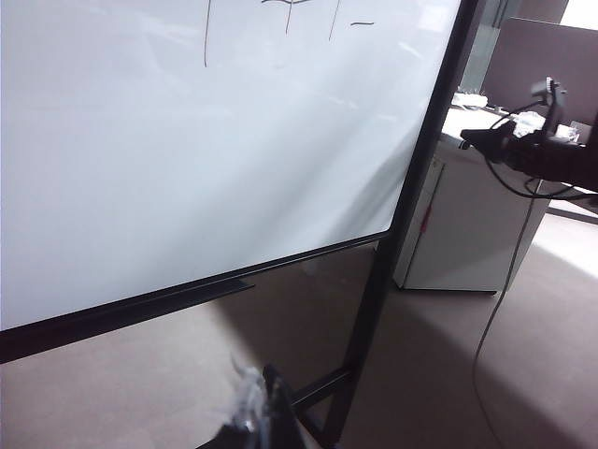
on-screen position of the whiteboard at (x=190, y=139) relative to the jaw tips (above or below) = Above.
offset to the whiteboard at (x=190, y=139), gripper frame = Left 108 mm, then down 49 mm, then forward 339 mm.
